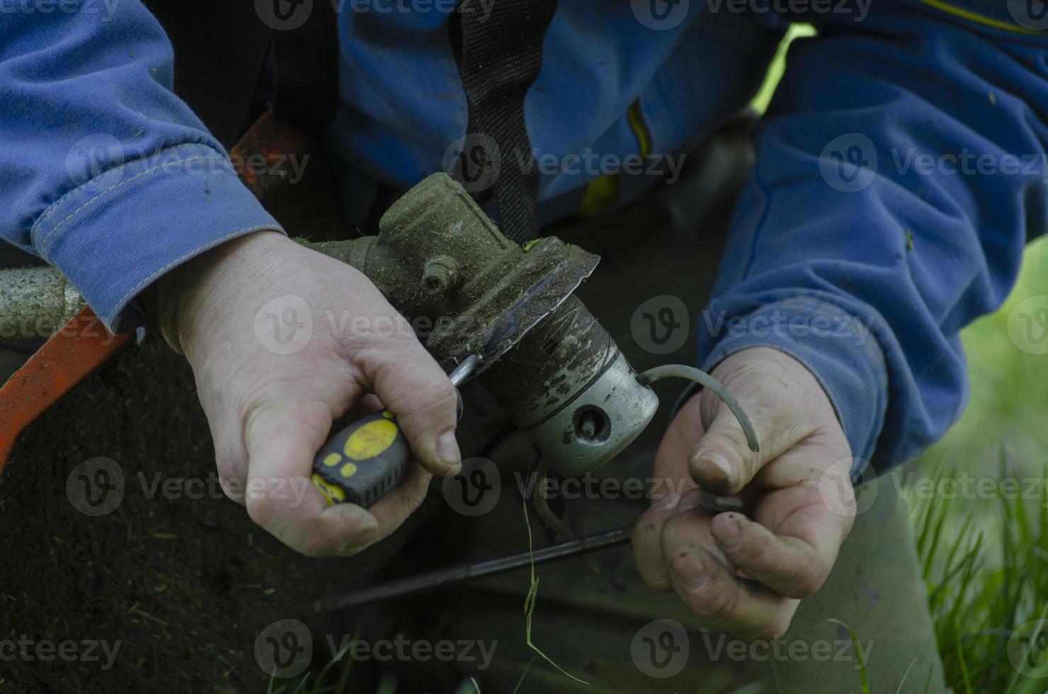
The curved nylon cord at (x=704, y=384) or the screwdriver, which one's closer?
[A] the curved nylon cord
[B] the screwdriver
[B]
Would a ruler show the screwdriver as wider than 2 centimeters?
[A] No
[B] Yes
[B]
